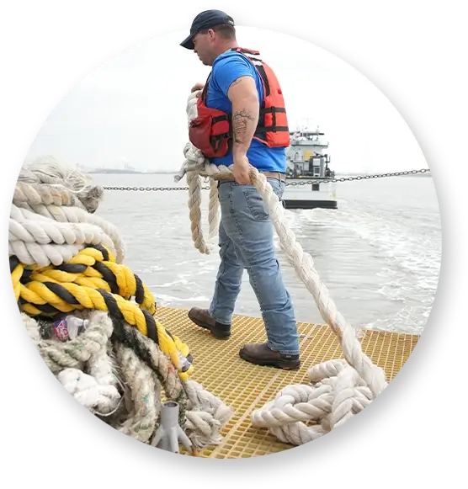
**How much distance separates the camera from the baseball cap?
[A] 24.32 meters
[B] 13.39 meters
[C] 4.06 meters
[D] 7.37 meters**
C

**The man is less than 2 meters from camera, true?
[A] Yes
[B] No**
B

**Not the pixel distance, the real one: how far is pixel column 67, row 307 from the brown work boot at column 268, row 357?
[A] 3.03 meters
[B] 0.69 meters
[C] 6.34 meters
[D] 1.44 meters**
D

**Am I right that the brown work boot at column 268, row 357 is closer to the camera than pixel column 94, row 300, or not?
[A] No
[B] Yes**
A

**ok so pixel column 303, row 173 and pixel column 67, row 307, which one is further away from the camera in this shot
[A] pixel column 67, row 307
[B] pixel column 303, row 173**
B

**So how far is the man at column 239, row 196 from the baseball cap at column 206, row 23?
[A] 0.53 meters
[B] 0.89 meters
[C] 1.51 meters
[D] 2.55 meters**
B

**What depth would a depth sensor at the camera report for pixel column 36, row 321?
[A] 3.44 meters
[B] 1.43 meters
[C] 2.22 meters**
A

